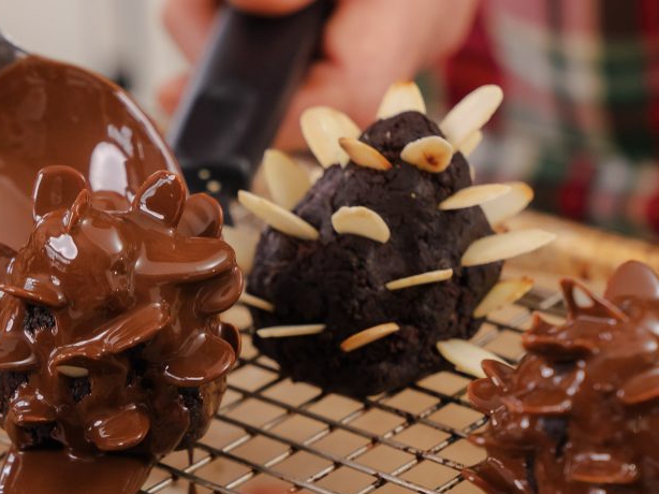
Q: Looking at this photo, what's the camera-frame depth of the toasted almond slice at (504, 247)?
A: 32.9 centimetres from the camera.
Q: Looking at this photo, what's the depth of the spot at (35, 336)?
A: 30.7 centimetres from the camera.
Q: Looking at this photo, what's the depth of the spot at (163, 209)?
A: 30.8 centimetres from the camera.
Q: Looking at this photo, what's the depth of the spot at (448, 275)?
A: 32.4 centimetres from the camera.
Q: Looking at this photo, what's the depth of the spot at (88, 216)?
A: 30.2 centimetres from the camera.
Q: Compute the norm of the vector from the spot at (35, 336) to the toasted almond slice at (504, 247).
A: ~7.6 centimetres
